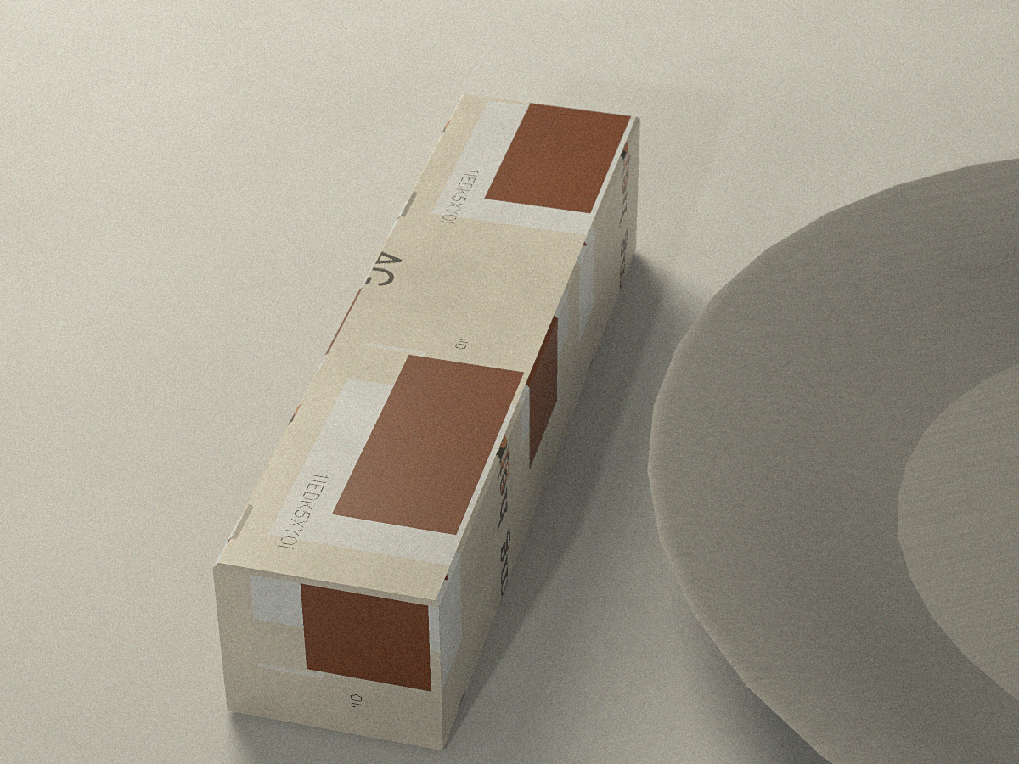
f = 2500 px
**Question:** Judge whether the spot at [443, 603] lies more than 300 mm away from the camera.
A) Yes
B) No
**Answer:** A) Yes

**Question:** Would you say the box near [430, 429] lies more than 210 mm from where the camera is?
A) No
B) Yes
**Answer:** B) Yes

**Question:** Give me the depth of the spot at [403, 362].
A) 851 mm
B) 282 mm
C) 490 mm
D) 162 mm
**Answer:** C) 490 mm

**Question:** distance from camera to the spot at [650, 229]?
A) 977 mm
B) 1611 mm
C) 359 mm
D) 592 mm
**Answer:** D) 592 mm

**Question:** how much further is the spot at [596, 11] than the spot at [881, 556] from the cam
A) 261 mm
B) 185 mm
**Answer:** B) 185 mm

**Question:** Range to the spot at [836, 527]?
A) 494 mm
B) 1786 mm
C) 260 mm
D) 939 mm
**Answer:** A) 494 mm

